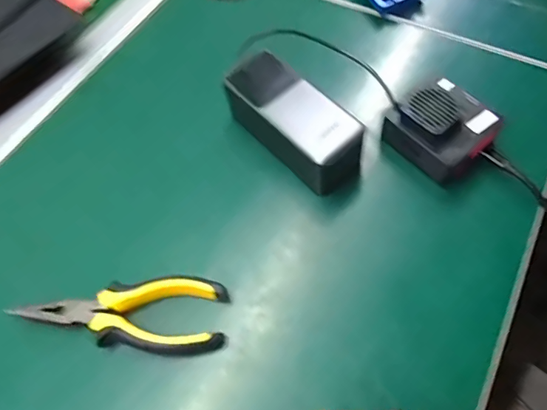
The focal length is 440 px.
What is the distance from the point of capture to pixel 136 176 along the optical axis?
0.493 meters

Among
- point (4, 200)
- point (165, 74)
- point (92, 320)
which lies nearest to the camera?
point (92, 320)

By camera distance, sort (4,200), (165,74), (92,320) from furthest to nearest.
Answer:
1. (165,74)
2. (4,200)
3. (92,320)

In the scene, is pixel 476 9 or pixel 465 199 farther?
pixel 476 9

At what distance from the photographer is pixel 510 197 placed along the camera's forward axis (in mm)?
346

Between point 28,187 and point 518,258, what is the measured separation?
44.8cm

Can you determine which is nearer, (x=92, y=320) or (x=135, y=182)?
(x=92, y=320)

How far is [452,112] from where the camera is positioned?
342mm

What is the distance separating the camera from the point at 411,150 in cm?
36.1

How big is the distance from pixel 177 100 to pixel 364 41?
0.712ft

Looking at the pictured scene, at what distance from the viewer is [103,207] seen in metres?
0.481

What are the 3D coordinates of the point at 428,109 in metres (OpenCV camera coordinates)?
(0.126, -0.078, 0.345)

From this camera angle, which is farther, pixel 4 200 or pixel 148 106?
pixel 148 106

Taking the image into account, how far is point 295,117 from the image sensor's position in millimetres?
353

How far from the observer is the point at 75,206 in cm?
46.9

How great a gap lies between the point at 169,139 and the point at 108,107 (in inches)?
2.74

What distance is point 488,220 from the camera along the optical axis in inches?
13.64

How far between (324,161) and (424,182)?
0.098m

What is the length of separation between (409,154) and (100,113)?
320mm

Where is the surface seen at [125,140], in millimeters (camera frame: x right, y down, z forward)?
(-158, -70, 485)

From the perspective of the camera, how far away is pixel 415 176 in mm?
373

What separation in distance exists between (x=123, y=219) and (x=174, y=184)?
6.5cm

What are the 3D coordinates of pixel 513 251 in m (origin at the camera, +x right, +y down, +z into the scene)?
(0.189, 0.037, 0.335)
